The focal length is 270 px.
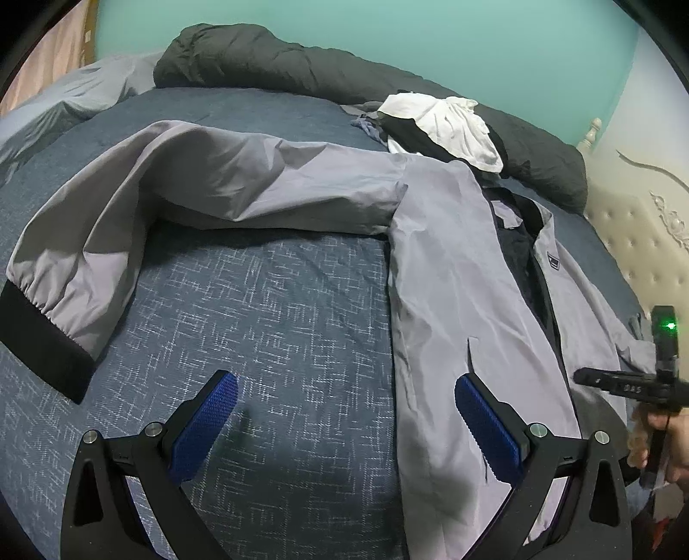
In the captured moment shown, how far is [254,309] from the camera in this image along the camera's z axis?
19.5 centimetres

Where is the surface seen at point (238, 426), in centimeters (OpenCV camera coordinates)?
(-6.7, 8.6, 14.3)

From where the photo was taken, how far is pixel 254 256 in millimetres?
223

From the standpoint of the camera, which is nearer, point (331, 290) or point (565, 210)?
point (331, 290)

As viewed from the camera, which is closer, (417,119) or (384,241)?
(384,241)

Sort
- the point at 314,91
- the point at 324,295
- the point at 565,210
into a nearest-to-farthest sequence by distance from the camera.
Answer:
the point at 324,295 → the point at 314,91 → the point at 565,210

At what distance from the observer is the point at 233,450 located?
0.132 meters

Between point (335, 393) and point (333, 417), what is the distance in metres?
0.017

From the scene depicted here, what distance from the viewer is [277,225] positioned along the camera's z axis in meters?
0.232

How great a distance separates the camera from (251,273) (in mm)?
212

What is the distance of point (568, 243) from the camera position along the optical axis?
574 millimetres

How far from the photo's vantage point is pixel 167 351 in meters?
0.150

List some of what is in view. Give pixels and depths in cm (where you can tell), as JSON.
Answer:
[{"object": "padded cream headboard", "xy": [624, 224]}, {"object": "teal wall", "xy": [430, 38]}, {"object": "bare blue patterned bedspread", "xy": [267, 310], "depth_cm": 19.9}, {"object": "black cuff", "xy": [38, 340]}, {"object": "dark rumpled quilt", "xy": [267, 60]}]

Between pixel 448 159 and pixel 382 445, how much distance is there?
0.536 m

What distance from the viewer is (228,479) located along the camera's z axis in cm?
11.9

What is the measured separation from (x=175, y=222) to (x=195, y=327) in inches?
4.55

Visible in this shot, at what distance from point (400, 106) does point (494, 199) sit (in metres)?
0.296

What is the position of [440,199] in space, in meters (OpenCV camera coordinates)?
(0.128, -0.123, 0.326)
